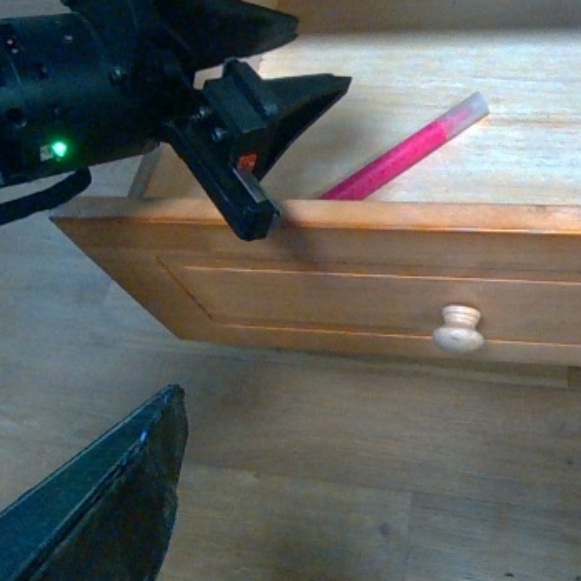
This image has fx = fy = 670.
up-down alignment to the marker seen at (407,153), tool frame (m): 0.081 down
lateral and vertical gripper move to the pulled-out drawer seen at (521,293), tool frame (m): 0.051 to the right / 0.097 down
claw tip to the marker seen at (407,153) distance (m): 0.314
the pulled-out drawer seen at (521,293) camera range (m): 0.300
